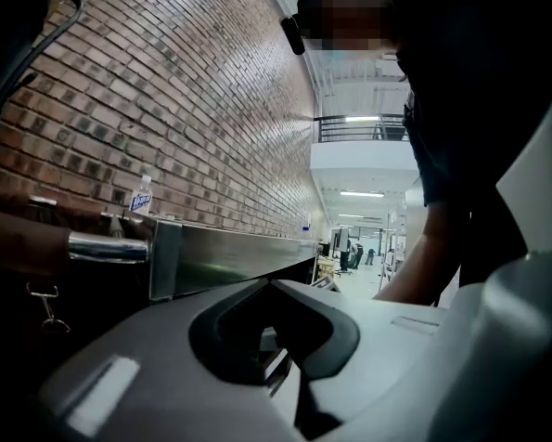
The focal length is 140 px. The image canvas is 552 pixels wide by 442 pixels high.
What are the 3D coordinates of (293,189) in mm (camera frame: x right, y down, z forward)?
(251, -438, 1941)

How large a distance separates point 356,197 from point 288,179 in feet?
10.556

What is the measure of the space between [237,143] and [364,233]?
216.61 inches

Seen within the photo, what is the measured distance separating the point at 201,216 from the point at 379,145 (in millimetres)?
3191

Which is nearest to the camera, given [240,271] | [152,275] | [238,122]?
[152,275]

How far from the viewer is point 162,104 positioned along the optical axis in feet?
1.191

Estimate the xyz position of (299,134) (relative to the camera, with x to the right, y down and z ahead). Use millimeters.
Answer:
(382, -1374, 1988)

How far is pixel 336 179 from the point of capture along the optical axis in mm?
3164

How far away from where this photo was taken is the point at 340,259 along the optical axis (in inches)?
174.46

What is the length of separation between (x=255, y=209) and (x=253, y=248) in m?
0.893

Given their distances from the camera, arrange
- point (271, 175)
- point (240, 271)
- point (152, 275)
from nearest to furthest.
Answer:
1. point (152, 275)
2. point (240, 271)
3. point (271, 175)

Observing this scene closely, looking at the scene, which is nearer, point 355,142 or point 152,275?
point 152,275

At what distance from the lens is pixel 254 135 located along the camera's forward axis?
976 millimetres

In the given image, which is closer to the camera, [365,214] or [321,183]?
[321,183]

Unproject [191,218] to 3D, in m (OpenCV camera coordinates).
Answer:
(-0.402, -0.008, 0.604)

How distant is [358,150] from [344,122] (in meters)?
1.061

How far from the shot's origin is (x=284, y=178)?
5.230 ft

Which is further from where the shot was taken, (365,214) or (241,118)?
(365,214)

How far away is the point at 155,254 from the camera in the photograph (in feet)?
0.343

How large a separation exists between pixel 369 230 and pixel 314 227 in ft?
8.885

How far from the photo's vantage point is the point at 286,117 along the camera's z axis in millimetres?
1487

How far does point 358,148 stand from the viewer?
7.731ft

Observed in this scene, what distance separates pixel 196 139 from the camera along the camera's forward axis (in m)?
0.555
